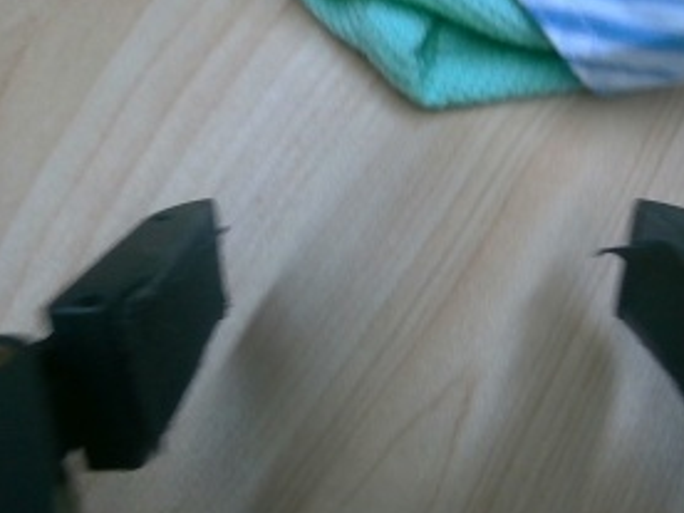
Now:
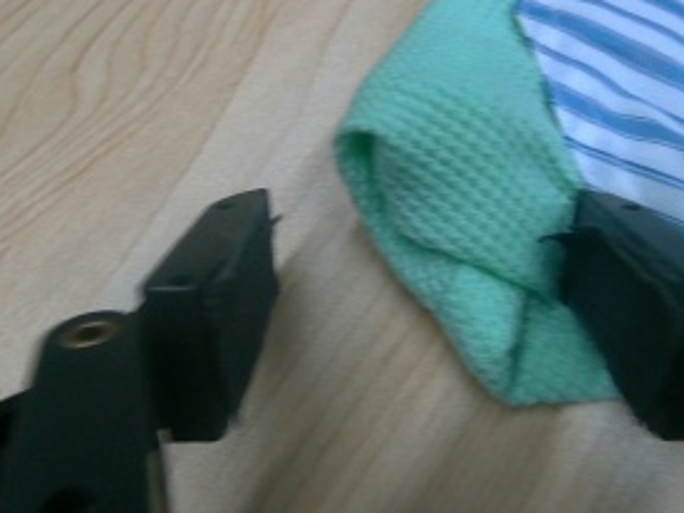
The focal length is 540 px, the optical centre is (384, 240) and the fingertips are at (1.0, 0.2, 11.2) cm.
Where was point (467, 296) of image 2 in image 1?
[386, 21]
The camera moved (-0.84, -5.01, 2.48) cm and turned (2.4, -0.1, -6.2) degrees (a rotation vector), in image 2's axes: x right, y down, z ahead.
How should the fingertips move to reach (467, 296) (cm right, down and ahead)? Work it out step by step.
In image 1: (386, 21)
Lens distortion: small
Without the rotation = (386, 21) rotated by (-2.4, 0.1, 6.2) degrees = (409, 48)
Disparity in y = 48 − 296 = -248 px
Pixels from centre = 48 − 240 = -192 px
Depth = (focal length × move down − pixels from centre × move ahead) / disparity = (540 × (-5.01) − (-192) × 2.48) / (-248) = (-2705.4 − (-476.16)) / (-248) = -2229.24 / (-248) = 9.0 cm
Right of the camera = (x − centre x) × depth / focal length = (467 − 384) × 9.0 / 540 = 1.4 cm
Down from the camera = (y − centre y) × depth / focal length = (296 − 240) × 9.0 / 540 = 0.9 cm
Offset = (right, down, depth) − fingertips = (1.4, 0.9, 9.0) − (1.0, 0.2, 11.2) = (0.4, 0.7, -2.2) cm
Between the fingers? yes
